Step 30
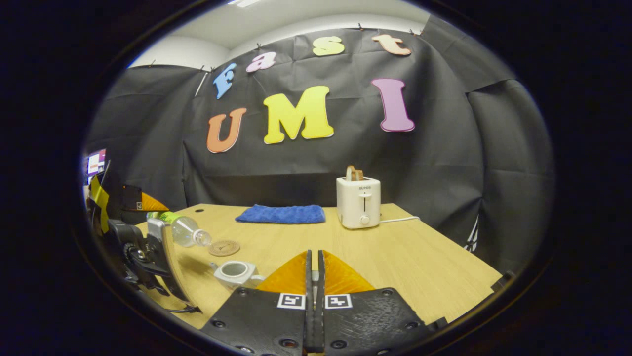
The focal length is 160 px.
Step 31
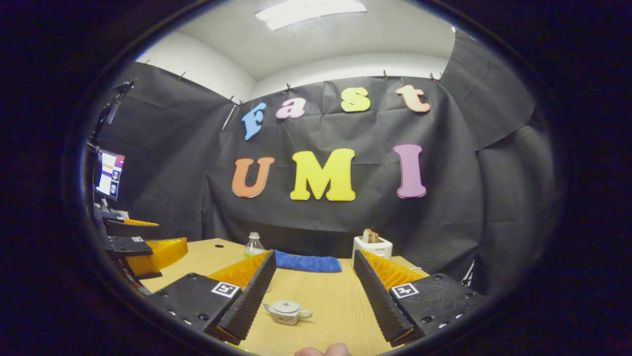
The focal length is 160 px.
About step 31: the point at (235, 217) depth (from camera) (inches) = 34.7
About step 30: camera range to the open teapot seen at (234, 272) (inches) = 7.3
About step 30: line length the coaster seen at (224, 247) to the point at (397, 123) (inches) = 30.9
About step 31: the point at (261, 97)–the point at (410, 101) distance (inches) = 50.4
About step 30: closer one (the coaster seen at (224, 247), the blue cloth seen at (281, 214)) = coaster
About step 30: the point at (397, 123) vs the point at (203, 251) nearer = point at (203, 251)
